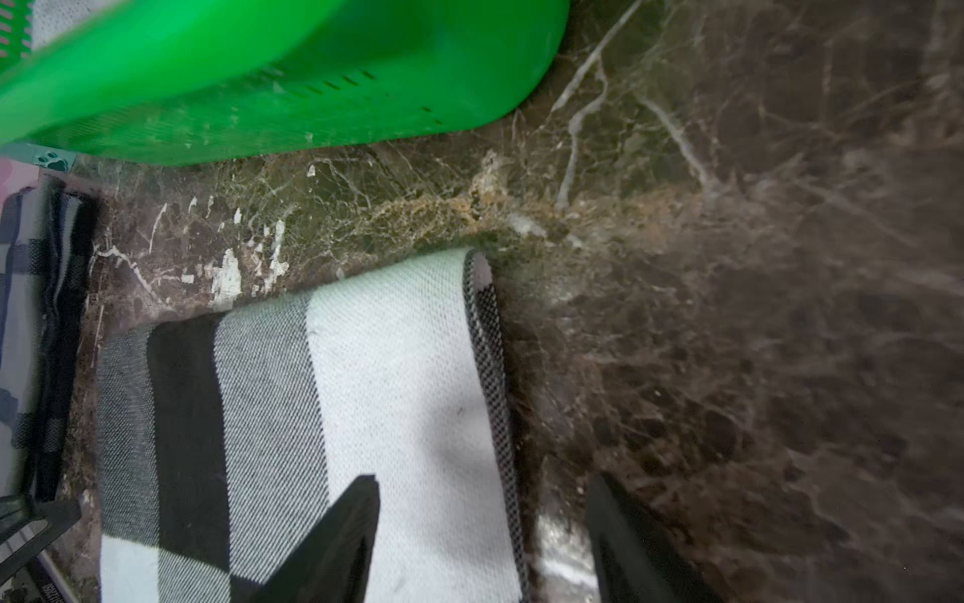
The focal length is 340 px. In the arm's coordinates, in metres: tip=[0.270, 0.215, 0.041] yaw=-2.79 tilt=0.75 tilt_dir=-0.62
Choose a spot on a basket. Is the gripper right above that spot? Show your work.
Basket: pixel (178, 82)
Going straight down, the gripper lands at: (499, 480)
Error right in the picture ≈ -0.027 m
Error up in the picture ≈ 0.082 m
Picture right, in the arm's axes = (cos(yaw), sin(yaw)) = (cos(-2.79), sin(-2.79)) = (-0.939, -0.344)
Picture up, in the arm's axes = (-sin(yaw), cos(yaw)) = (0.344, -0.939)
Move = error right · picture right + error up · picture up = -0.027 · (-0.939, -0.344) + 0.082 · (0.344, -0.939) = (0.054, -0.068) m
New position = tip + move = (0.270, 0.215) + (0.054, -0.068) = (0.324, 0.147) m
Distance to move = √(0.054² + (-0.068)²) = 0.087 m
Lined up (within 0.02 m)? 0.087 ≥ 0.02, so no
